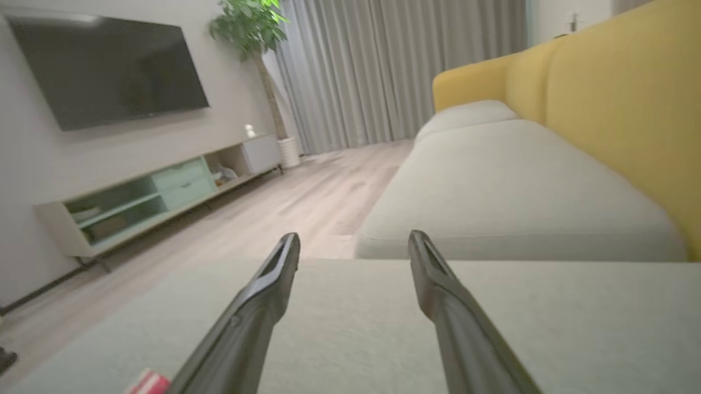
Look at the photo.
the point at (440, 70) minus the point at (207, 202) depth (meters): 0.53
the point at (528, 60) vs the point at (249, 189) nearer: point at (528, 60)
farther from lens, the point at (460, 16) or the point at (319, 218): point at (460, 16)
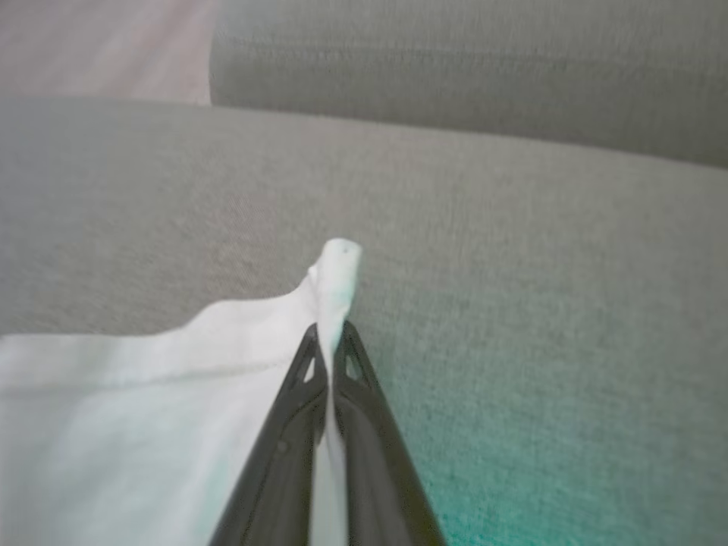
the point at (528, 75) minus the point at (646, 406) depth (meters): 0.17
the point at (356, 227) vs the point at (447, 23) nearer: point at (356, 227)
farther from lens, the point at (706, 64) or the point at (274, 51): point at (274, 51)
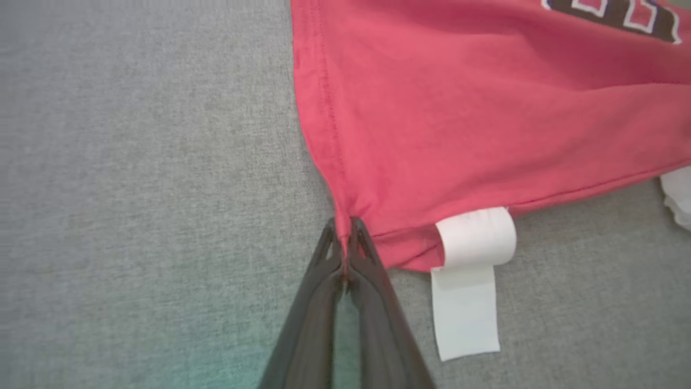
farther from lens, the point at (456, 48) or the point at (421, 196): point at (456, 48)
